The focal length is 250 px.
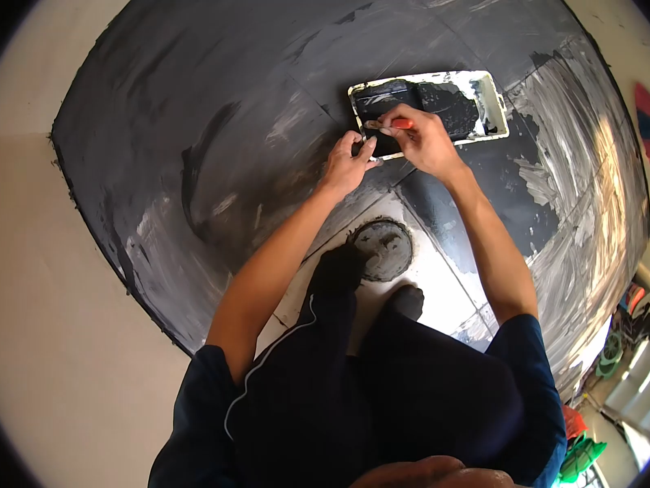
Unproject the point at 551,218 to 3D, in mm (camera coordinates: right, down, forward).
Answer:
(625, -67, 471)

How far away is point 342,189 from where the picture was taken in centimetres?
38.1

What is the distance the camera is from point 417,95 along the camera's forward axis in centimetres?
41.9

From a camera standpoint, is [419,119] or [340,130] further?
[340,130]

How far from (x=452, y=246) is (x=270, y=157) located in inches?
17.67

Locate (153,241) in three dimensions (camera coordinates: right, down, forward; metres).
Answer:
(-0.471, -0.004, 0.566)

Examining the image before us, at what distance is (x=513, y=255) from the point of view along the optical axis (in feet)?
0.89

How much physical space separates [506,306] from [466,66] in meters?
0.53

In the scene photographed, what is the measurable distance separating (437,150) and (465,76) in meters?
0.28

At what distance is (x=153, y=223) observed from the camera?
1.816 ft

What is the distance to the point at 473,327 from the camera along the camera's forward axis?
567mm

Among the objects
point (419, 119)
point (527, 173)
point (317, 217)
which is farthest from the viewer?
point (527, 173)

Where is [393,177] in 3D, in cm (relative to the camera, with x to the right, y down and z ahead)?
(14.0, -13.8, 48.7)

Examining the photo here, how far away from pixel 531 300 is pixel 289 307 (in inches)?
19.54

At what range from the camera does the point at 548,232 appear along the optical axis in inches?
18.95

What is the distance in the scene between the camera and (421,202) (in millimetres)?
499

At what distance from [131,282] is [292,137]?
0.67 metres

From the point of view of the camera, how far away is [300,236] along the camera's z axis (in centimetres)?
34.8

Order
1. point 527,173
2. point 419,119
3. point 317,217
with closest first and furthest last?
point 419,119
point 317,217
point 527,173

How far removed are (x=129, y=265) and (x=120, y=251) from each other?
5.9cm

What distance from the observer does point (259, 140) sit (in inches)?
19.07

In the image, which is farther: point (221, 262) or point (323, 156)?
point (221, 262)
